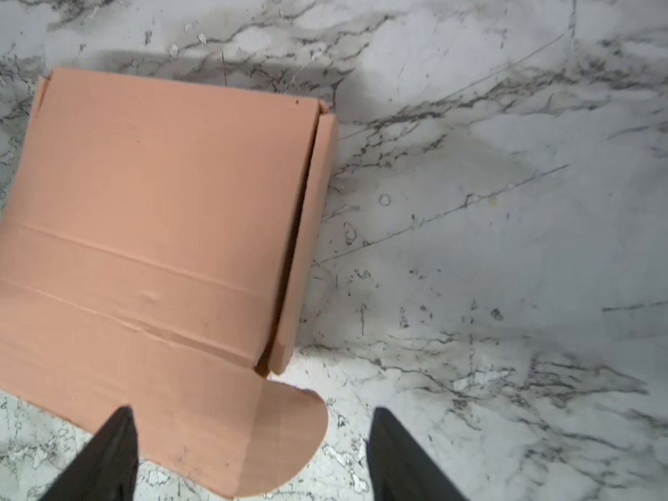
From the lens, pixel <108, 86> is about 15.3 cm away.
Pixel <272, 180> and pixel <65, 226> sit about 9.4 cm from each other.
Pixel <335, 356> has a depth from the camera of 19.6 cm.
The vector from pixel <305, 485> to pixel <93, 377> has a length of 11.4 cm.
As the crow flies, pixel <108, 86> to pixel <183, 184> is 6.2 cm.
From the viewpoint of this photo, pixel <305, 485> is 19.4 cm away.
